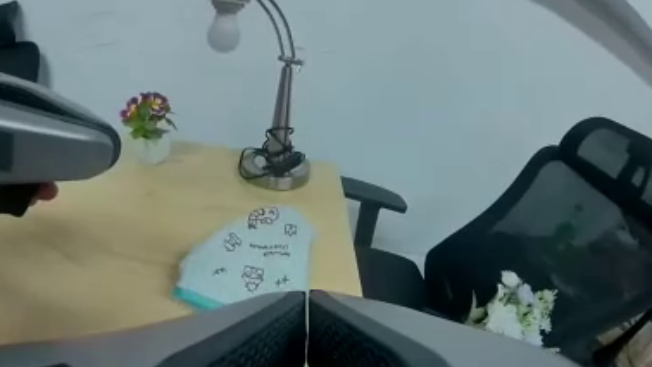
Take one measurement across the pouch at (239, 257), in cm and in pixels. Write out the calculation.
Actual size ≈ 15.7 cm
Opposite edges: (178, 270), (312, 243)
Apparent size = √((312 - 178)² + (270 - 243)²) = 137 px
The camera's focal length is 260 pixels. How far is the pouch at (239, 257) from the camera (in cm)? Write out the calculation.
Depth = focal length · actual size / apparent size = 260 · 15.7 / 137 = 29.8 cm
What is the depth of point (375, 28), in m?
0.702
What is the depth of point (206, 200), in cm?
44.6
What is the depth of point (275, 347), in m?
0.077
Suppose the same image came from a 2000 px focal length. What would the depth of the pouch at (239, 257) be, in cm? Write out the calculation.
Depth = focal length · actual size / apparent size = 2000 · 15.7 / 137 = 229.2 cm
